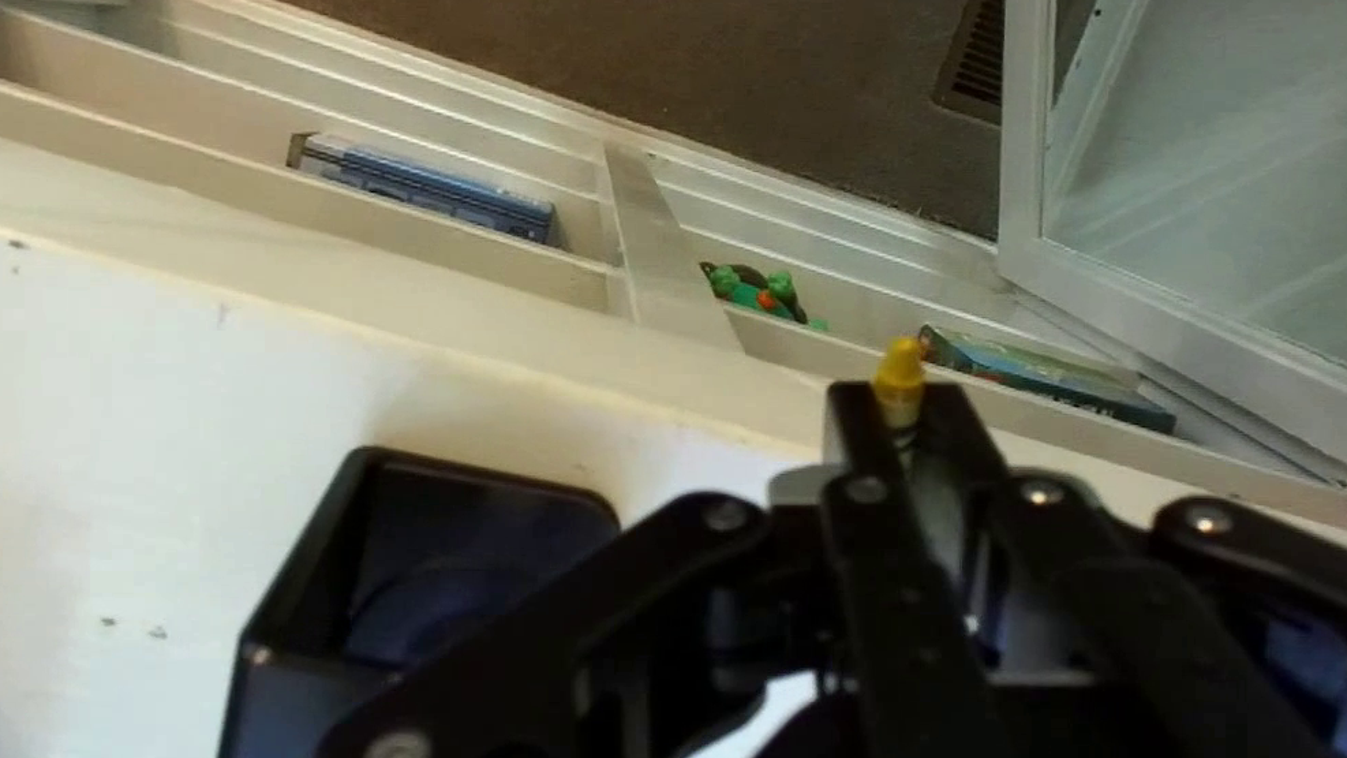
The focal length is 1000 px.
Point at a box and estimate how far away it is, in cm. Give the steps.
Location: (1032, 366)
Edges: (918, 336), (1169, 412)
Size in the image = √((1169 − 918)² + (412 − 336)²) = 262 px
True size ≈ 21.6 cm
Depth = focal length × true size ÷ size in the image = 1000 × 21.6 ÷ 262 = 82.4 cm
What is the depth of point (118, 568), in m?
0.193
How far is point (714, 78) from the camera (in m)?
1.220
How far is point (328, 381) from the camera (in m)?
0.187
